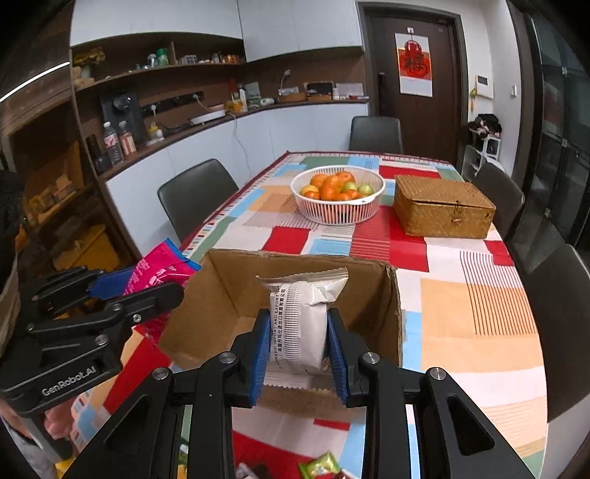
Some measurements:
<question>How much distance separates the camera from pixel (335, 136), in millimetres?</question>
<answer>1750</answer>
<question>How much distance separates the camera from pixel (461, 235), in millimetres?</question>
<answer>454</answer>
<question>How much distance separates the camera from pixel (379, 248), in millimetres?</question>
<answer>469</answer>
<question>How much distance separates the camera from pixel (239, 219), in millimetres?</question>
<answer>635</answer>
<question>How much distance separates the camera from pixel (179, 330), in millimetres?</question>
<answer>227</answer>
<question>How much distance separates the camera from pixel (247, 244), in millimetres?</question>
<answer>541</answer>
